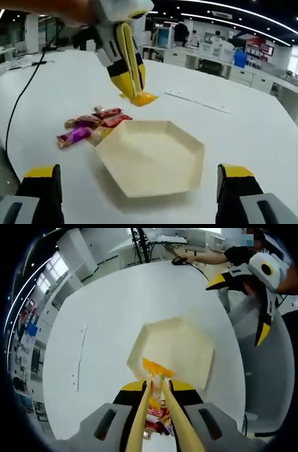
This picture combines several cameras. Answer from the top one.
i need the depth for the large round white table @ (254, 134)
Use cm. Approximately 40.1cm.
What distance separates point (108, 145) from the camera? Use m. Approximately 0.284m.
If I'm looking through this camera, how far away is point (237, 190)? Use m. Approximately 0.067m.
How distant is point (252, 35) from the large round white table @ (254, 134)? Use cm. Approximately 671.9cm.
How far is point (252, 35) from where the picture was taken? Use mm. Approximately 4509mm.
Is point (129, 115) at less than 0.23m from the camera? No.
